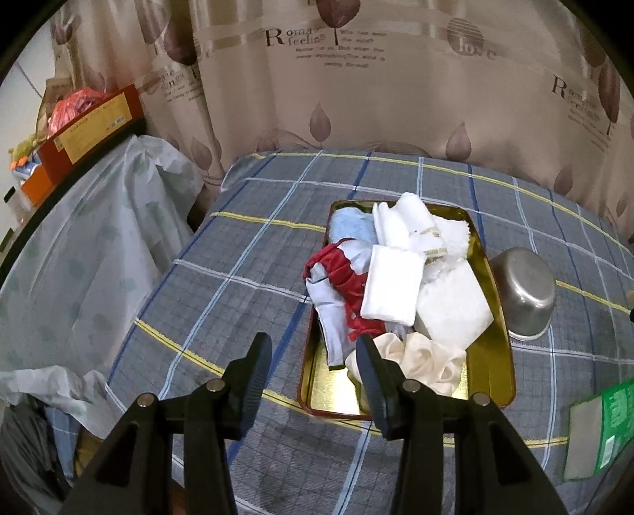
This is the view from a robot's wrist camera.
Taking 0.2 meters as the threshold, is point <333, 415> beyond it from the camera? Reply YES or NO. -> NO
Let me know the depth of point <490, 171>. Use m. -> 0.362 meters
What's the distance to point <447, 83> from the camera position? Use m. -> 0.277 meters
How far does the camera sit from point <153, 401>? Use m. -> 0.062 meters
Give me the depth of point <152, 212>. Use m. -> 0.609 meters
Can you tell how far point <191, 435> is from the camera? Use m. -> 0.051 meters
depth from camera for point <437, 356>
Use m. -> 0.164 meters
